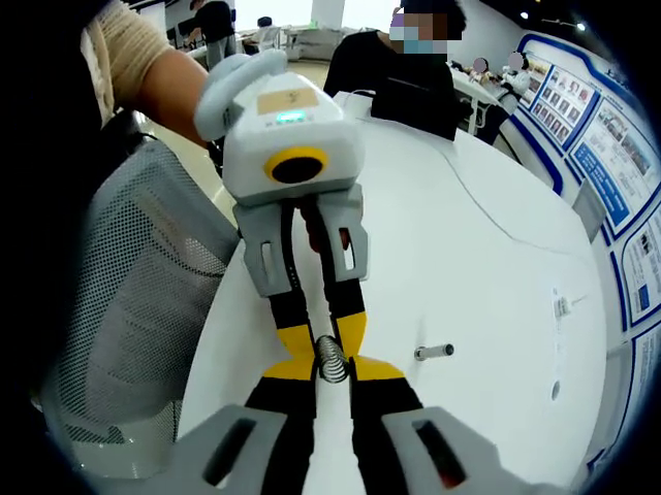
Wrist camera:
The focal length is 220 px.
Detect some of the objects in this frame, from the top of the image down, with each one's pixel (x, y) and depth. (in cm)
- black laptop: [410, 104], 38.6 cm
- metal cylinder: [422, 353], 20.0 cm

